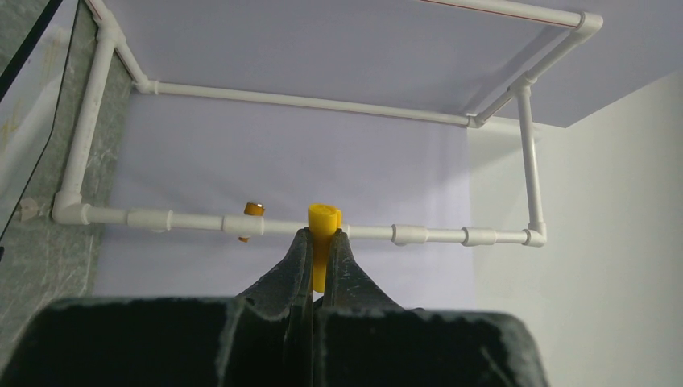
Give me the depth of the surface at (484,115). [m] Use a full sentence.
The surface at (484,115) sits 0.951 meters from the camera.

Less than 2 meters between the lens and the surface at (491,251)? (Y/N)
Y

Find the distance between the surface at (556,260) and the camera. [m] Use a full sentence.
The distance from the camera to the surface at (556,260) is 1.001 meters.

